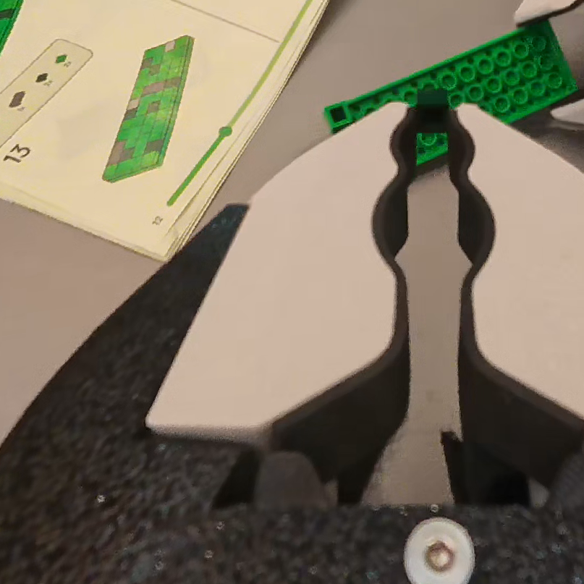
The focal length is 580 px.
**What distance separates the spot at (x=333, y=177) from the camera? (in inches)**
~4.0 in

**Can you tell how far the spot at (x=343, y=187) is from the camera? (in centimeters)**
~9.9 cm

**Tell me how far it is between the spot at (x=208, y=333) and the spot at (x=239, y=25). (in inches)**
~7.6 in

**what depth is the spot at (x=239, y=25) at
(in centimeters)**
~23.7 cm

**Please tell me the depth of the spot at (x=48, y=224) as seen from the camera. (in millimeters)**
~220 mm

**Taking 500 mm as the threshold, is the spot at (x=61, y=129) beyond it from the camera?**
no

